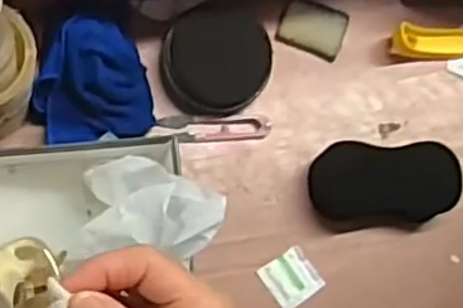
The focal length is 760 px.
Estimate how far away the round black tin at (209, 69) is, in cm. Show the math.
Edge pixels: (159, 63), (272, 63)
True size ≈ 9.8 cm
Size in the image = 272 - 159 = 113 px
Depth = focal length × true size / size in the image = 760 × 9.8 / 113 = 65.9 cm
